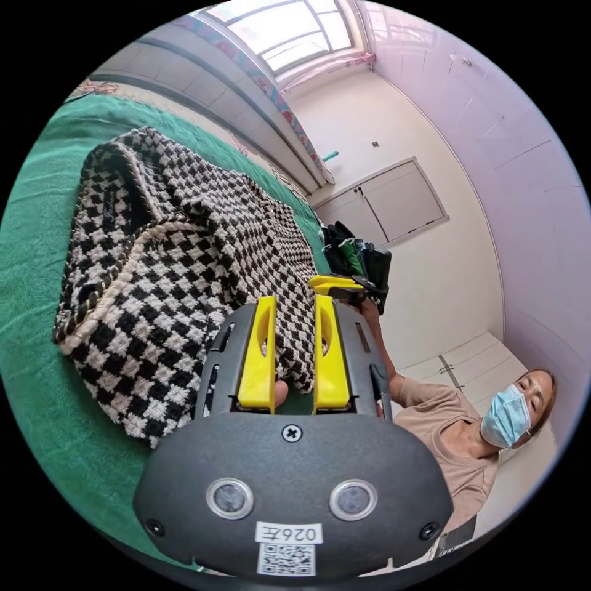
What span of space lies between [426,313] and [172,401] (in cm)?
309.9

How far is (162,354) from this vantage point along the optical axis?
0.123 metres

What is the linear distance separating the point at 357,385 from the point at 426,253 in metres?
2.892

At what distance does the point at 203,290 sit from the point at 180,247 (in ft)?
0.217

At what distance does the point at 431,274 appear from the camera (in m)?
2.163

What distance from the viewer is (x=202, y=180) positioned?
0.240 m

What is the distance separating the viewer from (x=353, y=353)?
8.1cm

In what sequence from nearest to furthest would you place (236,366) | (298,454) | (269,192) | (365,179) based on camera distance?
(298,454)
(236,366)
(269,192)
(365,179)

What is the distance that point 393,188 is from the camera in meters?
2.018

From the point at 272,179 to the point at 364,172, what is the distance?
2290mm

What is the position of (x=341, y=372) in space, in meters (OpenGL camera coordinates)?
(0.019, -0.032, -0.073)

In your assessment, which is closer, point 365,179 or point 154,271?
point 154,271

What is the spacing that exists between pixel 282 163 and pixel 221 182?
1.754 metres

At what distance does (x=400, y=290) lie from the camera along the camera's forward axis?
2405 mm

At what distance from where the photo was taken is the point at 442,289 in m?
2.139

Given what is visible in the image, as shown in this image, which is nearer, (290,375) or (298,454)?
(298,454)

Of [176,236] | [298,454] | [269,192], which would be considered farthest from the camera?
[269,192]

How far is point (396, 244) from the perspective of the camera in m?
2.267

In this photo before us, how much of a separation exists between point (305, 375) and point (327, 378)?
204mm

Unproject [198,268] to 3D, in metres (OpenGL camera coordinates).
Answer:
(-0.135, 0.045, -0.209)

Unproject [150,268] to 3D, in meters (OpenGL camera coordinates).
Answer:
(-0.164, 0.036, -0.148)

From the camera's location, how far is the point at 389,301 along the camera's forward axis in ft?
8.117

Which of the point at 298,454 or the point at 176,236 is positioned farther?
the point at 176,236
